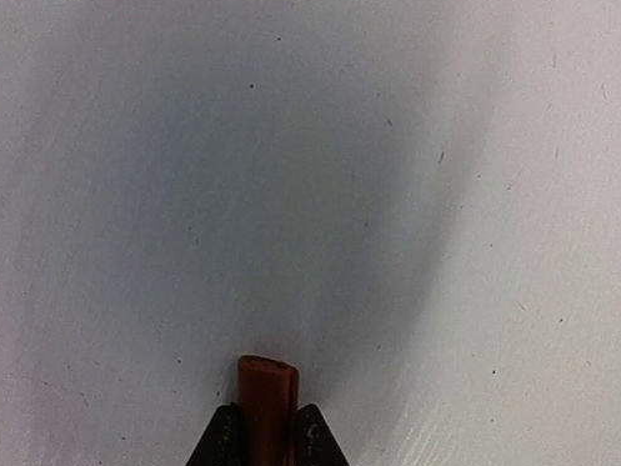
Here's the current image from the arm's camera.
**Question:** Say the depth of the spot at <365, 188>. Measure in centimetres.
**Answer:** 10.2 centimetres

**Question:** Say the depth of the spot at <268, 364>. Measure in centimetres.
**Answer:** 9.5 centimetres

**Question:** Say the depth of the spot at <506, 104>. Measure in centimetres.
**Answer:** 10.9 centimetres

**Question:** Say the depth of the spot at <549, 145>. Measure in centimetres.
**Answer:** 11.3 centimetres

**Question:** Say the depth of the spot at <46, 174>. Measure in centimetres.
**Answer:** 8.5 centimetres

**Question:** Say the depth of the spot at <481, 29>. Measure in centimetres.
**Answer:** 10.6 centimetres

**Question:** The spot at <180, 184> — depth? Measure in centimetres.
**Answer:** 9.3 centimetres

**Question:** Distance between the spot at <549, 145> and the spot at <365, 188> please
Measure in centimetres.
**Answer:** 6.2 centimetres

